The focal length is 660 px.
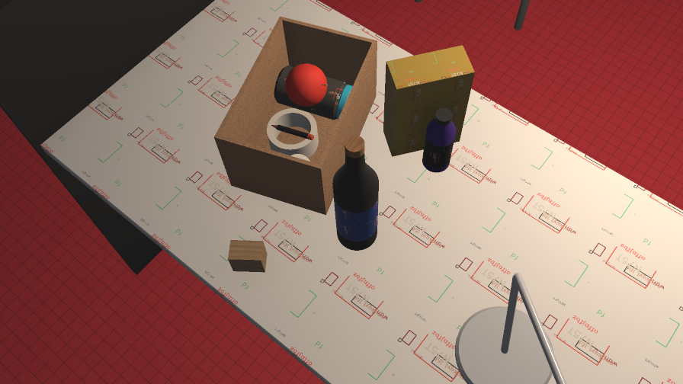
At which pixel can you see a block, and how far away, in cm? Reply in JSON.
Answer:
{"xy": [247, 256], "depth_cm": 115.9}

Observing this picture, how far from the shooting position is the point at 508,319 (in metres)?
1.030

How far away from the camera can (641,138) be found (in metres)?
2.128

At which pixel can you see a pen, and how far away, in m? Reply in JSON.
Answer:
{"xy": [293, 132], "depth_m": 1.274}

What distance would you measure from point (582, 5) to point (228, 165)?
1.744 m

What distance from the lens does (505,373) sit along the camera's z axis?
1082mm

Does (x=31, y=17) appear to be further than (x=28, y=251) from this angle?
No

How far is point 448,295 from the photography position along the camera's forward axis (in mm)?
1170

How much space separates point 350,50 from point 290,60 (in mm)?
155

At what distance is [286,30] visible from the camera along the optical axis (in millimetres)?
1302

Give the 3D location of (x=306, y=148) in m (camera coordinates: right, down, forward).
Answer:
(-0.069, -0.084, 1.286)

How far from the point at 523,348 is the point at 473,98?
1.763 ft

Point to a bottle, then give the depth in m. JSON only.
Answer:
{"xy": [439, 142], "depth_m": 1.202}

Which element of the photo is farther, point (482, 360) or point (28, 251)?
point (28, 251)

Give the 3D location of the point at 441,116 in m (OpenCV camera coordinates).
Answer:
(0.178, -0.135, 1.171)

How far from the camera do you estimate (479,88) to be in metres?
2.249

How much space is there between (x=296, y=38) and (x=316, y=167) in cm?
33.5

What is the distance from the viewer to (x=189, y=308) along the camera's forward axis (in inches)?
74.55

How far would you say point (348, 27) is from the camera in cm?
149.1

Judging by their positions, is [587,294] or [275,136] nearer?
[587,294]
